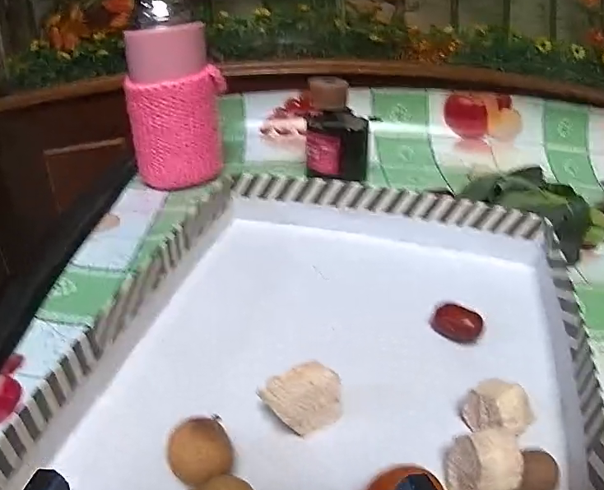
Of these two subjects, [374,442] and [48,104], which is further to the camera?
[48,104]

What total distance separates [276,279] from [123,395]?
0.12 meters

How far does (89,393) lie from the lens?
20.8 centimetres

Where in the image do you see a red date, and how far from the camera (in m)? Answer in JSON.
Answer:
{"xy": [457, 321], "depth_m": 0.253}

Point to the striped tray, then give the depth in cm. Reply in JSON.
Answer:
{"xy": [146, 279], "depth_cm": 25.3}

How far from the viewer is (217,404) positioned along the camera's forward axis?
0.22 meters

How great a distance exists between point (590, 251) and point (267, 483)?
32.0 centimetres

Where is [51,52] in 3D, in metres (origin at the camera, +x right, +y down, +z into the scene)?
(-0.596, -0.519, 1.107)

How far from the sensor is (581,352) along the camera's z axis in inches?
8.34

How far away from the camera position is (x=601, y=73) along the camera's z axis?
3.976ft

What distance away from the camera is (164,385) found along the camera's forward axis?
0.23 meters

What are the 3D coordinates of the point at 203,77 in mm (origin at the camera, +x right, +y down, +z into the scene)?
(-76, -142, 402)

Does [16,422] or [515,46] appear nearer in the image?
[16,422]

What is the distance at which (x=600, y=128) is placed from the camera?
0.51 m

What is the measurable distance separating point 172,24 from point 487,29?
110.1cm

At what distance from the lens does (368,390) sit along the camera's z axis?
0.23m

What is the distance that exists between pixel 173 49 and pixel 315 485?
34.5 cm

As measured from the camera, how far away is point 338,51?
1196 millimetres

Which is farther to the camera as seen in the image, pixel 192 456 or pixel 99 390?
pixel 99 390
